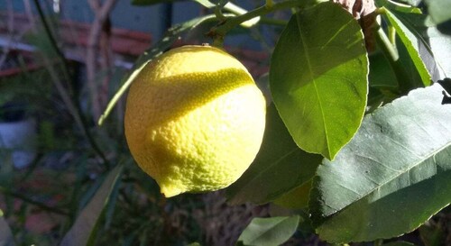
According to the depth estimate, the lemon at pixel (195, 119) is 397 mm from the camera.
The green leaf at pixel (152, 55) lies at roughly 482 mm from the camera.
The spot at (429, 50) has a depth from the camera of 410 mm.
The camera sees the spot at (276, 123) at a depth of 465 mm.
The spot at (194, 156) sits 396 mm from the camera.
